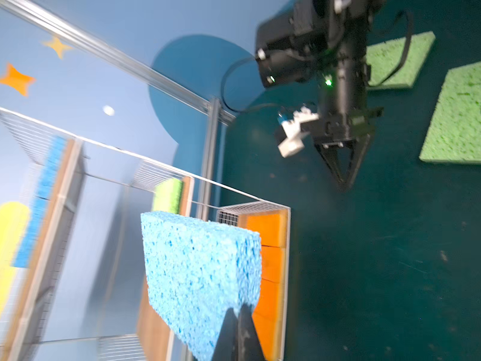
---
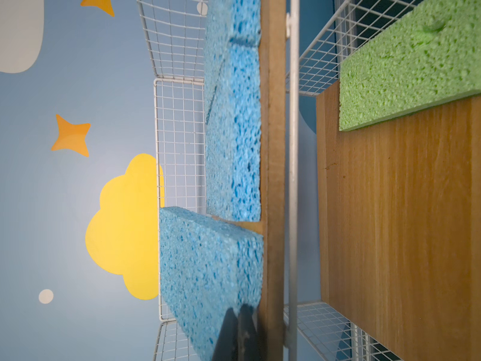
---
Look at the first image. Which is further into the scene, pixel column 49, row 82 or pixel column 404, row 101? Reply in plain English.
Between pixel column 49, row 82 and pixel column 404, row 101, the greater distance from the camera belongs to pixel column 49, row 82.

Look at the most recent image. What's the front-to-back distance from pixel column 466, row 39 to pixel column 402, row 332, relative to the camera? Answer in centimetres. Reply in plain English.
The additional distance from the camera to pixel column 402, row 332, beyond pixel column 466, row 39, is 4.1 centimeters.

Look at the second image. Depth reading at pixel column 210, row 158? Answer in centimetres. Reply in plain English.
From the lens, pixel column 210, row 158 is about 16.1 centimeters away.

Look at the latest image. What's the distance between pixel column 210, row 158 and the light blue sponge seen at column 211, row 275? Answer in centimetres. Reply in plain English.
Measured in 3D, the distance from pixel column 210, row 158 to the light blue sponge seen at column 211, row 275 is 8.7 centimeters.

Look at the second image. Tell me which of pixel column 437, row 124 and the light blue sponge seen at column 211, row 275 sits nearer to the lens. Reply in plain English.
Pixel column 437, row 124 and the light blue sponge seen at column 211, row 275 differ in depth, and the closer of them is the light blue sponge seen at column 211, row 275.

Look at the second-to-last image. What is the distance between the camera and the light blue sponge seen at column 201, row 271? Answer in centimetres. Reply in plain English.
Looking through the camera, the light blue sponge seen at column 201, row 271 is about 10.3 centimeters away.

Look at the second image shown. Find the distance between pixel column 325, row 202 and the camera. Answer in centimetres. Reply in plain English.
Pixel column 325, row 202 is at a depth of 29.5 centimeters.

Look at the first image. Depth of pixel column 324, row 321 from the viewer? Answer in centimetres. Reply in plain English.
In camera coordinates, pixel column 324, row 321 has a depth of 33.6 centimeters.

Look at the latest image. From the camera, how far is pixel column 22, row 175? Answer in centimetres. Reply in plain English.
Relative to the camera, pixel column 22, row 175 sits at a depth of 32.4 centimeters.

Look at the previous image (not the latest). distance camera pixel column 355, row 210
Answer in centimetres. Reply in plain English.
The estimated depth of pixel column 355, row 210 from the camera is 35.4 centimeters.

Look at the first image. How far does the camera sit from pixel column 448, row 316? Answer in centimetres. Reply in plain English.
Pixel column 448, row 316 sits 23.2 centimeters from the camera.

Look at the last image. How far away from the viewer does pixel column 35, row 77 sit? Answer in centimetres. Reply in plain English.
The camera sees pixel column 35, row 77 at a depth of 34.7 centimeters.

